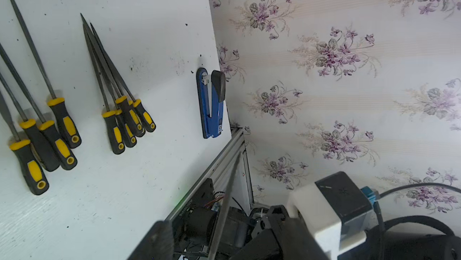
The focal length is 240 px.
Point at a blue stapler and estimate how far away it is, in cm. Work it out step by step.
Pixel: (209, 84)
Edge pixels: (210, 75), (217, 135)
Apparent span = sqrt((217 - 210)^2 + (135 - 75)^2) = 60 px
Physical span ≈ 13.5 cm
Distance = focal length * physical span / apparent span = 240 * 13.5 / 60 = 54.0 cm
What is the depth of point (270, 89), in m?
0.698
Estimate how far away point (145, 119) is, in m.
0.404
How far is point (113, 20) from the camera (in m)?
0.363
